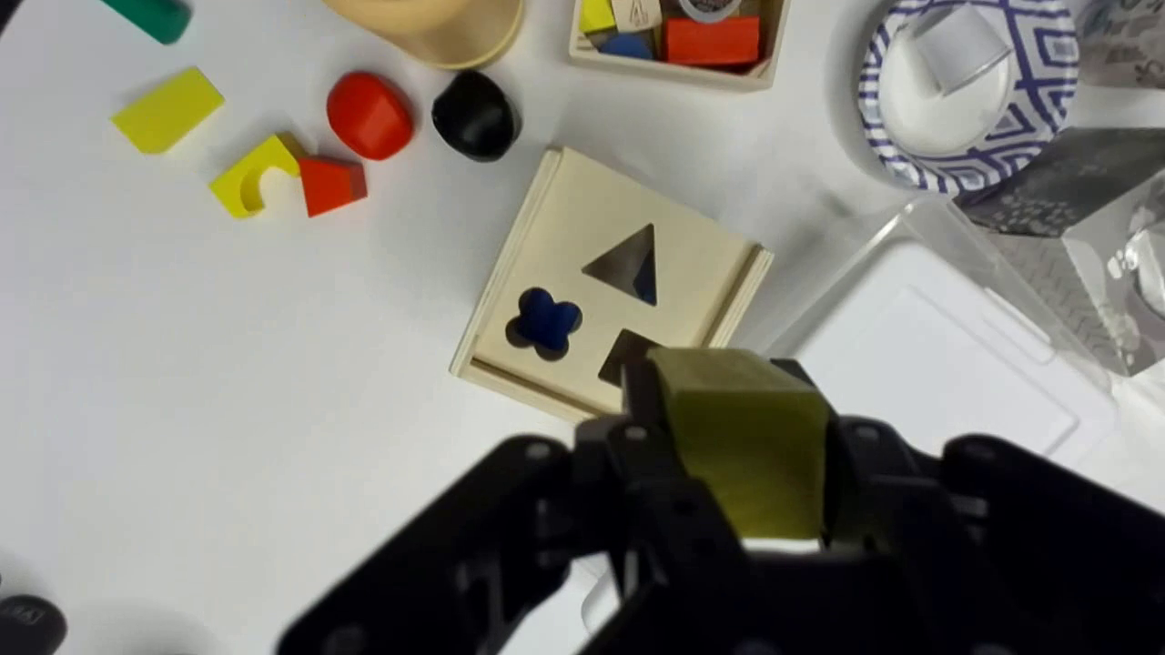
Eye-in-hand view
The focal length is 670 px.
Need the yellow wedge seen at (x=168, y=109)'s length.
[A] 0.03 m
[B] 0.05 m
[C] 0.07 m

[C]

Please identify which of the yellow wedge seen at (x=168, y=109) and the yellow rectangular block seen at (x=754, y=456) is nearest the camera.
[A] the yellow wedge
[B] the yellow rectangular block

[B]

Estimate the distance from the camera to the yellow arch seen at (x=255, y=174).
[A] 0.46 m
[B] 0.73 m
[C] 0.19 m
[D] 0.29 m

[A]

